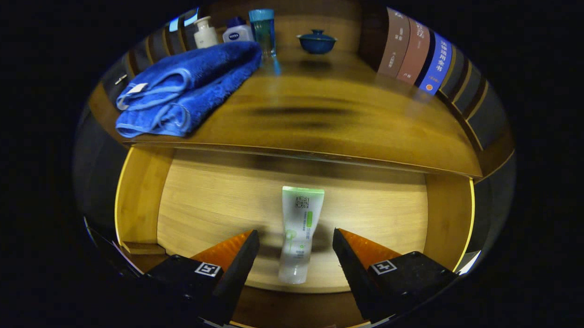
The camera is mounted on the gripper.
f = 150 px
Question: What's the depth of the spot at pixel column 266, row 123 in this frame, in cm?
Answer: 11.6 cm.

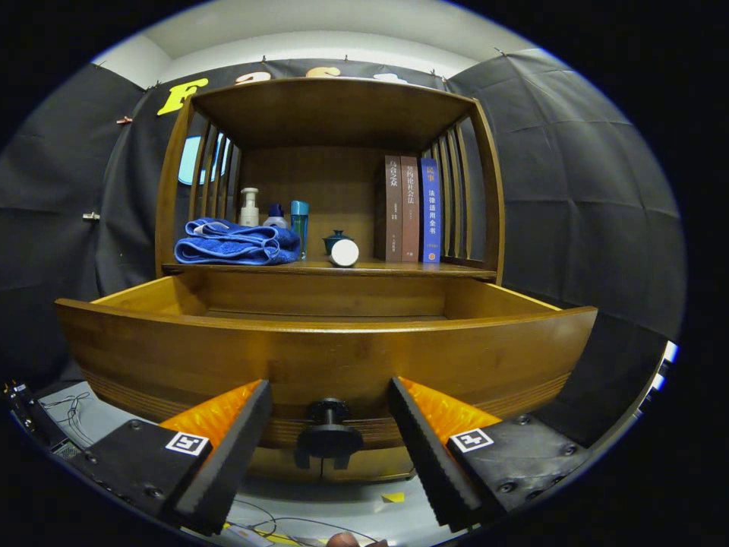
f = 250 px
Question: What's the depth of the knob at column 329, row 435 in this frame, in cm?
Answer: 9.9 cm.

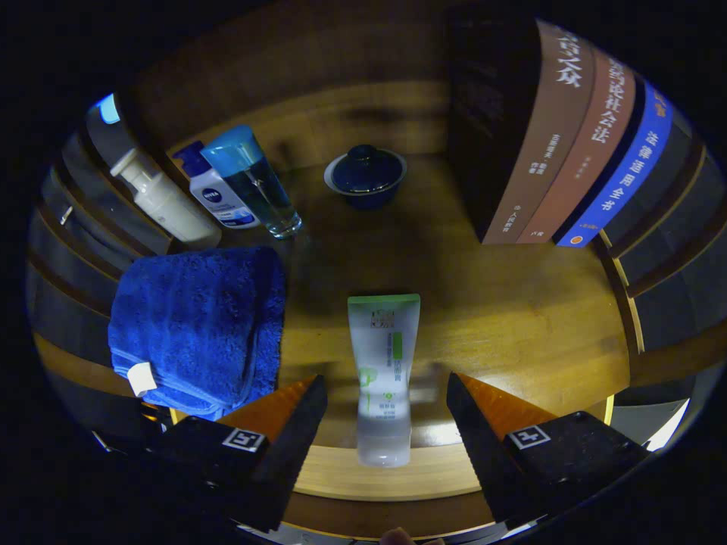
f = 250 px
Question: What's the depth of the dark blue lidded ceramic bowl at column 365, row 175 in this frame, in cm?
Answer: 20.0 cm.

